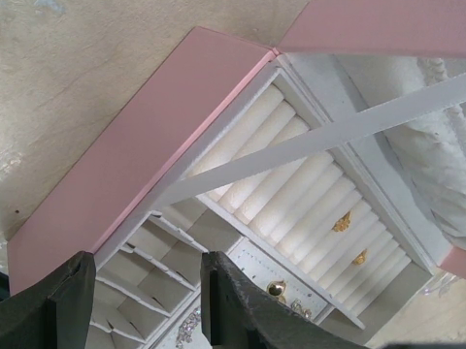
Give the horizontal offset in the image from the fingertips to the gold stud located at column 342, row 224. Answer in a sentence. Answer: I'd say 10.9 centimeters right.
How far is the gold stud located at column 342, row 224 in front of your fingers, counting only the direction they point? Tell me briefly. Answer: Roughly 7.3 centimeters ahead of the tips.
